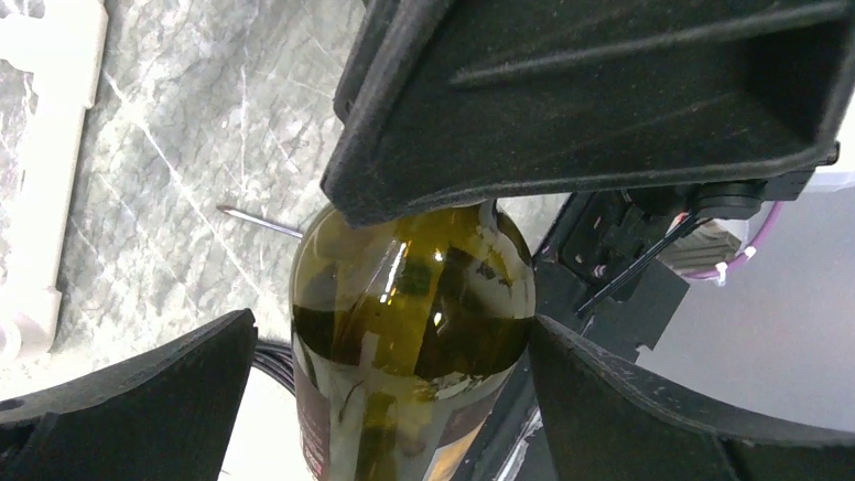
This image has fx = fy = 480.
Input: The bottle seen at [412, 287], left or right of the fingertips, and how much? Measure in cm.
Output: Right 0.7cm
